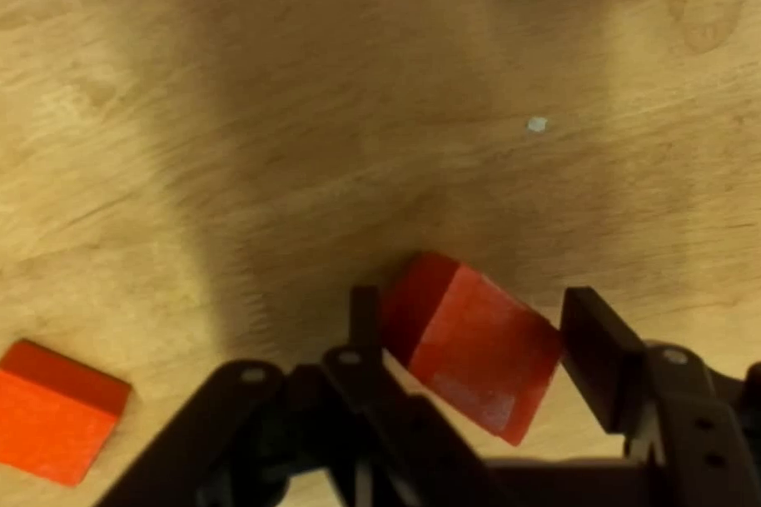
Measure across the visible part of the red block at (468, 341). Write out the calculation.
True size ≈ 5.1 cm
Edge pixels: (387, 285), (544, 394)
Size in the image = sqrt((544 - 387)^2 + (394 - 285)^2) = 191 px
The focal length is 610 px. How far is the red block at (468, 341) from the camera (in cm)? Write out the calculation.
Depth = focal length * true size / size in the image = 610 * 5.1 / 191 = 16.3 cm
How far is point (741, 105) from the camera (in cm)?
17.0
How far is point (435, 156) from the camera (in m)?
0.16
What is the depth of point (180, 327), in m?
0.17
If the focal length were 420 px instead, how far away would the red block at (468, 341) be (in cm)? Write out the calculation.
Depth = focal length * true size / size in the image = 420 * 5.1 / 191 = 11.2 cm
